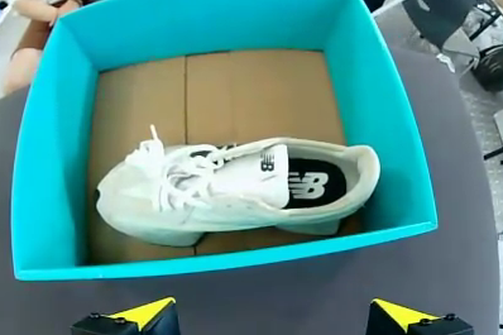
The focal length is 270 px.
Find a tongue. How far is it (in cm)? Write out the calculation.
Pixel: (258, 175)
Edges: (215, 176), (287, 176)
Size in pixels = 287 − 215 = 72 px
Physical size ≈ 6.1 cm
Distance from the camera = focal length × physical size ÷ size in pixels = 270 × 6.1 ÷ 72 = 22.9 cm
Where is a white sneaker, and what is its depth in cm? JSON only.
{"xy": [168, 196], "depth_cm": 22.0}
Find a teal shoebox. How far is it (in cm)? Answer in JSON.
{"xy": [157, 23], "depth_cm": 25.3}
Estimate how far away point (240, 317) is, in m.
0.297
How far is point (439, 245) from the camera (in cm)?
35.1
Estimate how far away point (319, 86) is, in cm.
35.2
